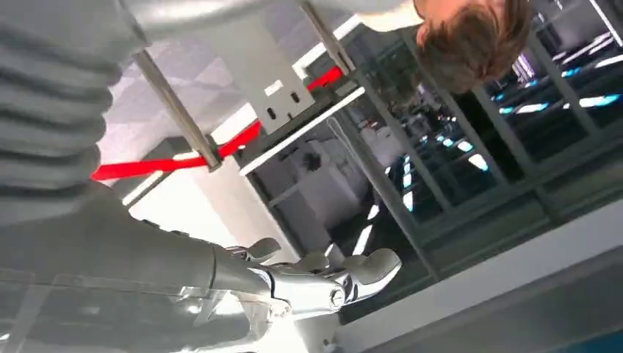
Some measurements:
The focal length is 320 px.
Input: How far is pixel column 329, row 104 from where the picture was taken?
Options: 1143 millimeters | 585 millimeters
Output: 1143 millimeters
